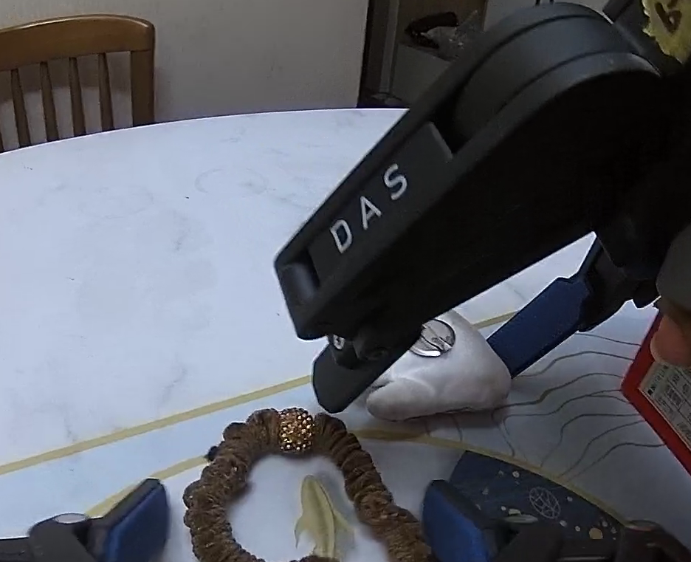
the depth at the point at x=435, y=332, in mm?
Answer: 198 mm, roughly.
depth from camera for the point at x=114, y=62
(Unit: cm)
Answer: Roughly 90.2 cm from the viewpoint.
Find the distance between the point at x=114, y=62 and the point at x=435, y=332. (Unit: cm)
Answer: Close to 93.8 cm.
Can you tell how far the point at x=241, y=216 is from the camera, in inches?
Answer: 12.1 in.
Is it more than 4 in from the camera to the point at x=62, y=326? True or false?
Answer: True
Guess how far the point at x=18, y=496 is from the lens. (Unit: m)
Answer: The depth is 0.146 m.
